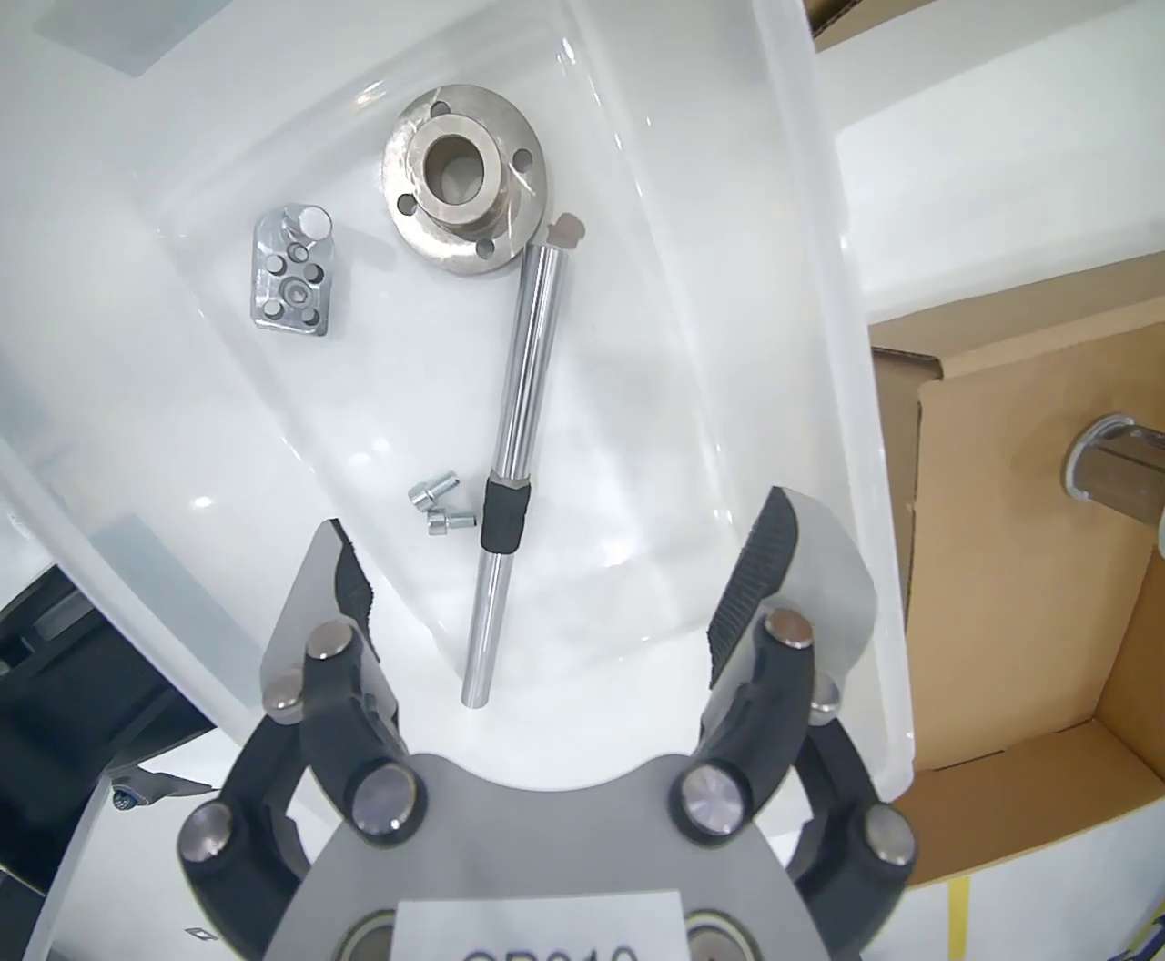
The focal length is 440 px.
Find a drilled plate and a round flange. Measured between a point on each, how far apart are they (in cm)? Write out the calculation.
Drilled plate: pixel (292, 273), depth: about 16.1 cm
Round flange: pixel (466, 197), depth: about 14.9 cm
Gap across the image: about 7.2 cm
Depth gap = 16.1 - 14.9 = 1.2 cm
Distance = sqrt(gap across the image^2 + depth gap^2) = sqrt(7.2^2 + 1.2^2) = 7.3 cm
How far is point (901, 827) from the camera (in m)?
0.063
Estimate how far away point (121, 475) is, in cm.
19.2
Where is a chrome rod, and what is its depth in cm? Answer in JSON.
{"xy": [518, 390], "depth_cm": 18.1}
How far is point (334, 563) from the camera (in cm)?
9.9
